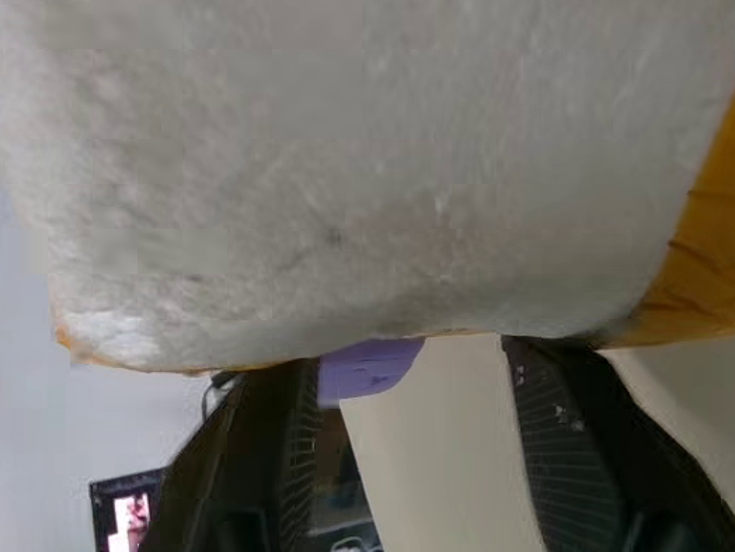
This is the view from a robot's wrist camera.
camera depth of the surface at (268, 377) = 77 millimetres.
camera-to-surface at (140, 357) distance = 64 millimetres.
direct distance the surface at (208, 184)–the surface at (268, 377) = 33 millimetres.
the surface at (140, 357) → the surface at (549, 70) length = 54 millimetres.
the surface at (588, 285) distance from viewpoint = 66 millimetres.
the surface at (549, 70) distance to camera = 52 millimetres.
